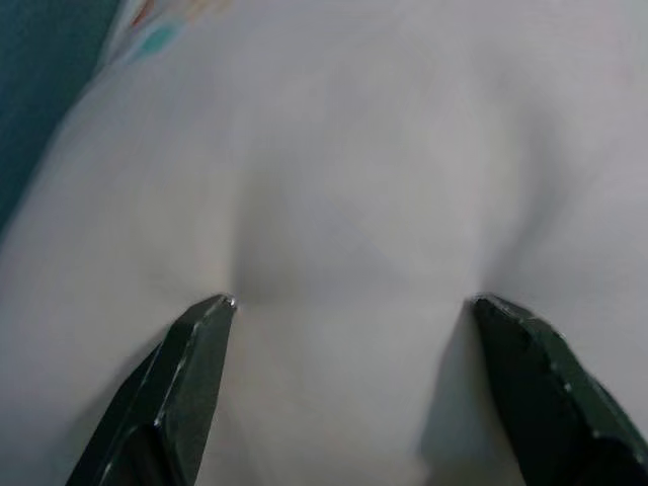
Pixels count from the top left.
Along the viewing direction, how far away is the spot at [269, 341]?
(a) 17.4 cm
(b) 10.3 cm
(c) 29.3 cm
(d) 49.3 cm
(b) 10.3 cm
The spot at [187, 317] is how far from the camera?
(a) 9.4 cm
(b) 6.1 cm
(a) 9.4 cm
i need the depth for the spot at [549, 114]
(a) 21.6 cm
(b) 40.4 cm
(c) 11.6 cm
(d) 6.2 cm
(c) 11.6 cm
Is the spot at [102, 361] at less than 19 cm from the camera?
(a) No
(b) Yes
(b) Yes
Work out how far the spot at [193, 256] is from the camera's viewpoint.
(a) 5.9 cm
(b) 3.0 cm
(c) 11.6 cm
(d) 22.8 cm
(c) 11.6 cm
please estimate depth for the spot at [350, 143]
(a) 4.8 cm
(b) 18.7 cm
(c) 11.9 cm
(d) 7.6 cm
(c) 11.9 cm
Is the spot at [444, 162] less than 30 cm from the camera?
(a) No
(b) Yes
(b) Yes
